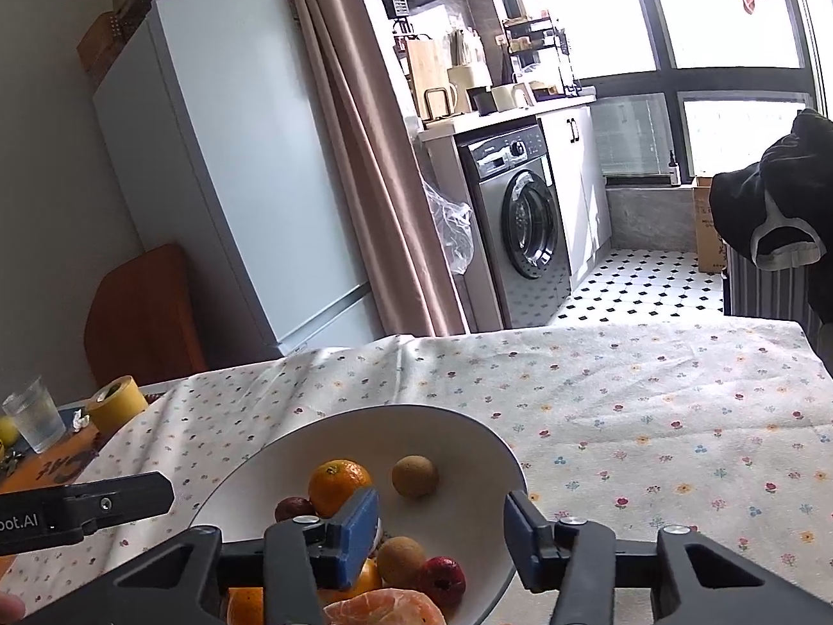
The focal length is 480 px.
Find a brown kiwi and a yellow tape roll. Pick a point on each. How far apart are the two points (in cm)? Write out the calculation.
Brown kiwi: pixel (415, 475), depth ≈ 27.8 cm
Yellow tape roll: pixel (116, 404), depth ≈ 48.3 cm
Difference across the image ≈ 37.7 cm
Depth difference = 48.3 − 27.8 = 20.5 cm
Total distance = √(difference across the image² + depth difference²) = √(37.7² + 20.5²) = 42.9 cm
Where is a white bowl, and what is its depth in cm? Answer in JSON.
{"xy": [463, 513], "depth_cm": 25.4}
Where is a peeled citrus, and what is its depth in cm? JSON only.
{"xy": [387, 611], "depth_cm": 18.5}
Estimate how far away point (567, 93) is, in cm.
208.9
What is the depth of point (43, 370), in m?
0.982
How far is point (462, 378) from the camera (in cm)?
39.8
